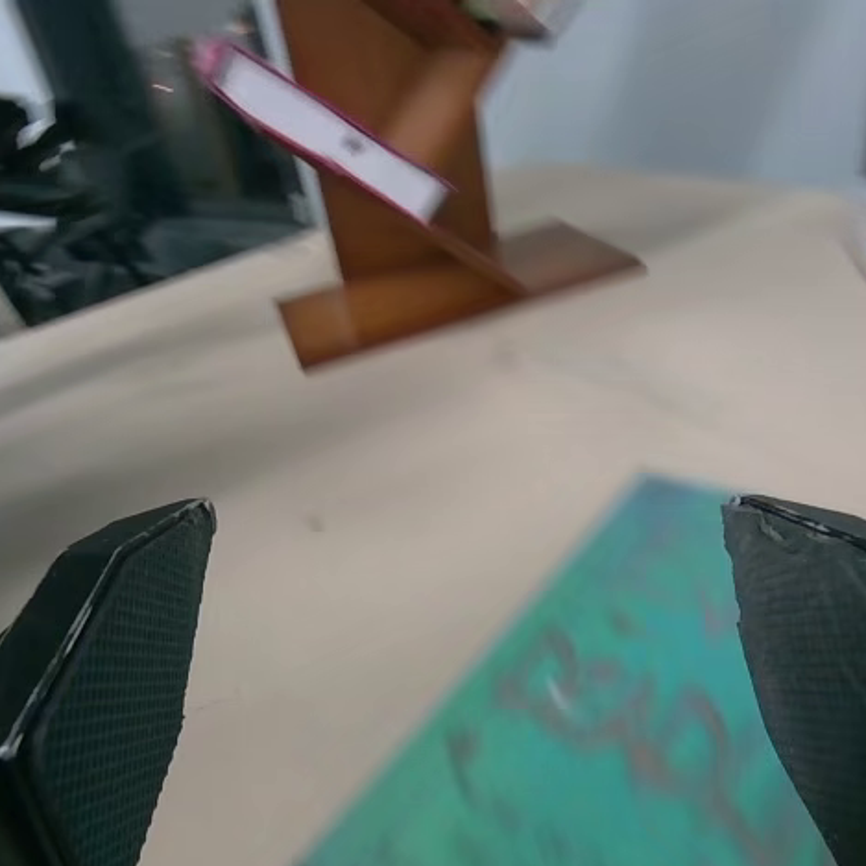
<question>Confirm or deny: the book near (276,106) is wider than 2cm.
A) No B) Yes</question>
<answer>B)</answer>
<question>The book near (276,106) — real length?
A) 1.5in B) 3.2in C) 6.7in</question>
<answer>C)</answer>
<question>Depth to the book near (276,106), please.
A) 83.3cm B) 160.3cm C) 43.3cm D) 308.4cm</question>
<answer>C)</answer>
